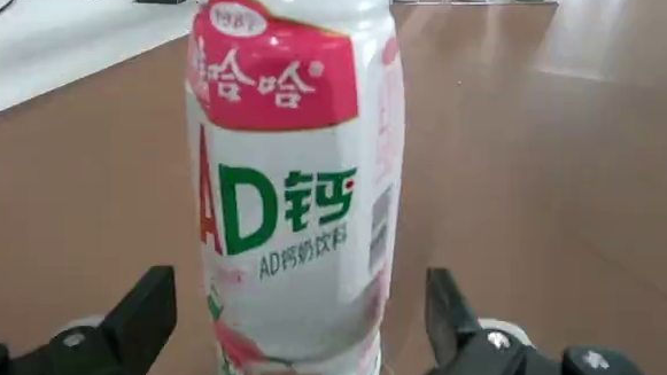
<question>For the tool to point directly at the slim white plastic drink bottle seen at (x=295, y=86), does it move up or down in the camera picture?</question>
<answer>Up.</answer>
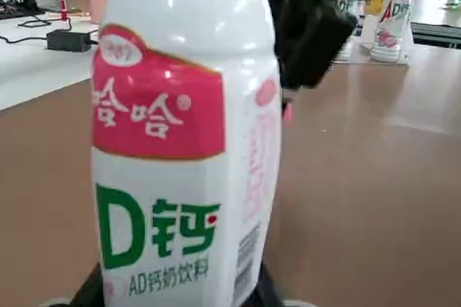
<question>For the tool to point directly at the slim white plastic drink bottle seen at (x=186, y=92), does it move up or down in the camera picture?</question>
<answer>Up.</answer>
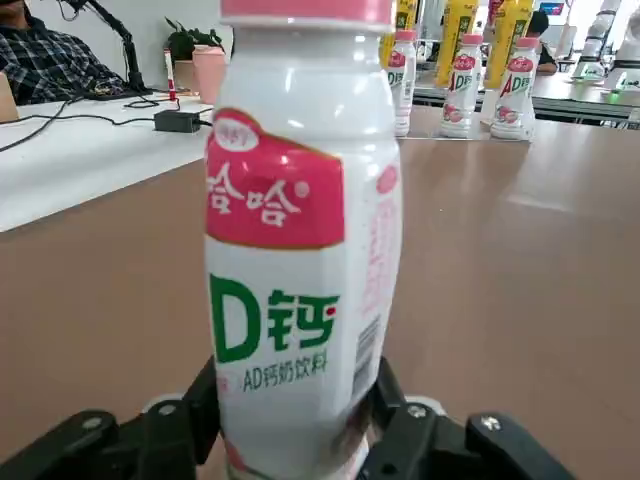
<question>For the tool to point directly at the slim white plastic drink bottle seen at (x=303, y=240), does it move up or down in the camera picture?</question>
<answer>Up.</answer>
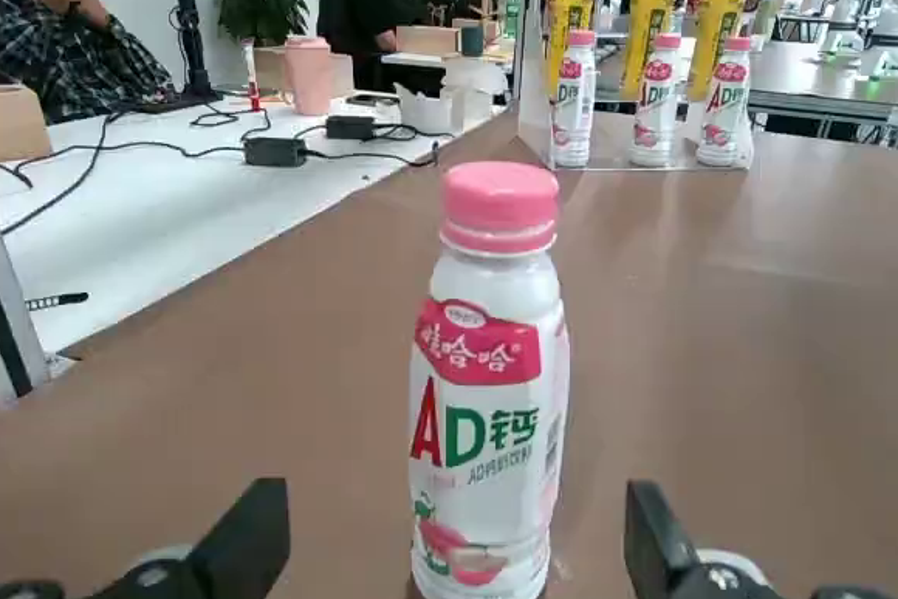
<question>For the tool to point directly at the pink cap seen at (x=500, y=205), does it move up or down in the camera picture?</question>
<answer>Up.</answer>
